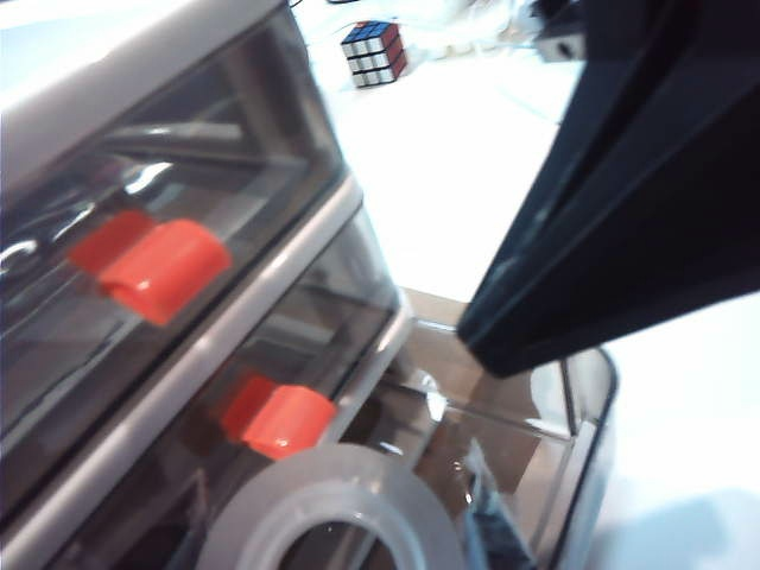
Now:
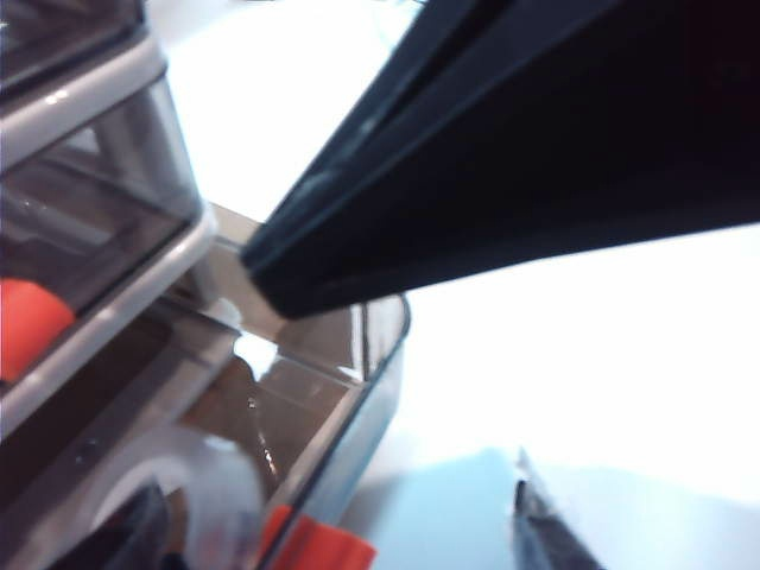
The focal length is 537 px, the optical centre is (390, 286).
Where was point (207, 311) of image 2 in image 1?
[407, 383]
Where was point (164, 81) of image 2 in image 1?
[362, 206]
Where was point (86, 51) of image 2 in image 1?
[309, 200]
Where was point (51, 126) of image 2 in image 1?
[300, 264]
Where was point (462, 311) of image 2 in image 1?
[649, 343]
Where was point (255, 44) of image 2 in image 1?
[390, 128]
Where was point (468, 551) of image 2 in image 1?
out of view
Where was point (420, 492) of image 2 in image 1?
[646, 541]
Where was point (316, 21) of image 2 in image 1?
[439, 92]
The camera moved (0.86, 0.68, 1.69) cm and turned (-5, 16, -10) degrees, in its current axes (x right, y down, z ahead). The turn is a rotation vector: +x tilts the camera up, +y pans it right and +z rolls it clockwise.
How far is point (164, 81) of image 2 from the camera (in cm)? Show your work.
Match in image 1: (362, 206)
Lens distortion: small
Without the rotation = (362, 206) rotated by (5, -16, 10) degrees = (224, 134)
Disparity in x = 224 - 164 = 60 px
Pixels from centre = 224 - 390 = -166 px
Depth = (focal length × move right - pixels from centre × move ahead) / disparity = (537 × 0.86 - (-166) × 1.69) / 60 = (461.82 - (-280.54)) / 60 = 742.36 / 60 = 12.4 cm
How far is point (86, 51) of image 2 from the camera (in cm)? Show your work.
Match in image 1: (309, 200)
Lens distortion: small
Without the rotation = (309, 200) rotated by (5, -16, 10) degrees = (165, 113)
Disparity in x = 165 - 86 = 79 px
Pixels from centre = 165 - 390 = -225 px
Depth = (focal length × move right - pixels from centre × move ahead) / disparity = (537 × 0.86 - (-225) × 1.69) / 79 = (461.82 - (-380.25)) / 79 = 842.07 / 79 = 10.7 cm
